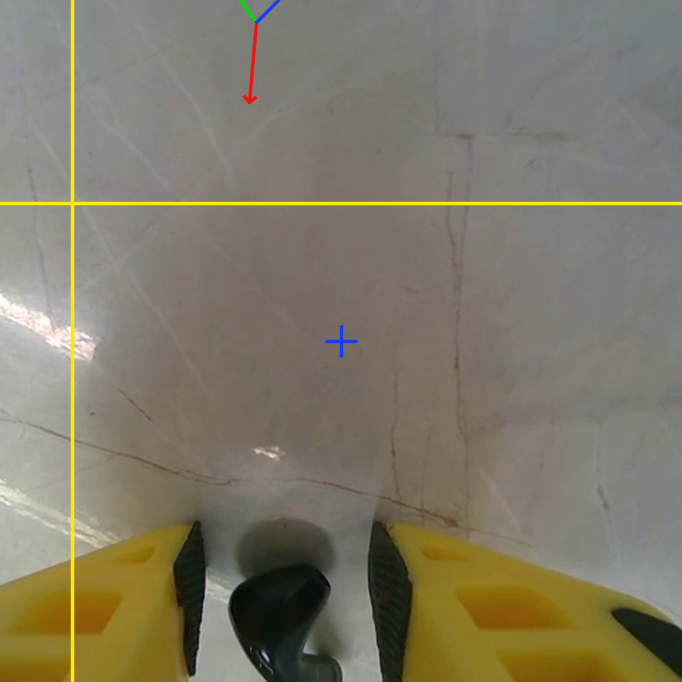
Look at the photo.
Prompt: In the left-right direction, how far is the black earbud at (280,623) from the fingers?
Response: 1 mm to the left.

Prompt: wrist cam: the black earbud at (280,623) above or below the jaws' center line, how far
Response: 5 mm down.

